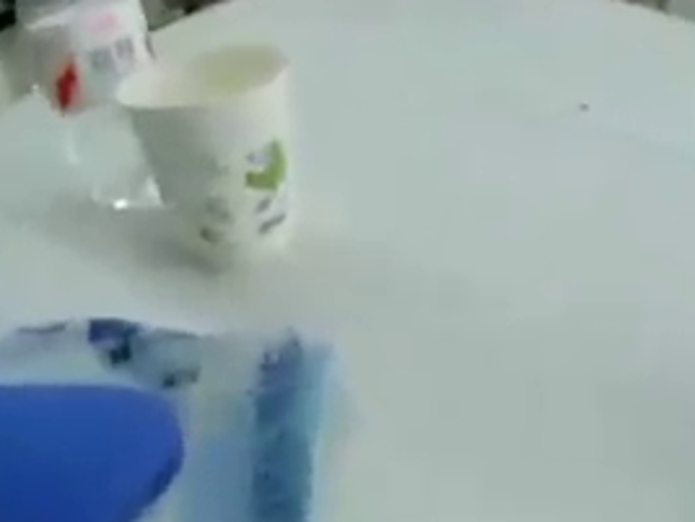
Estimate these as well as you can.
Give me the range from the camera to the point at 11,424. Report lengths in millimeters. 153
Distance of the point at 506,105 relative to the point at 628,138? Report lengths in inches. 3
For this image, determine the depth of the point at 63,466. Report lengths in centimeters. 14
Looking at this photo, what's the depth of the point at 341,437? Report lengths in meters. 0.16
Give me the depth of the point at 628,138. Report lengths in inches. 13
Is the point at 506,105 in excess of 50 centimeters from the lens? No.
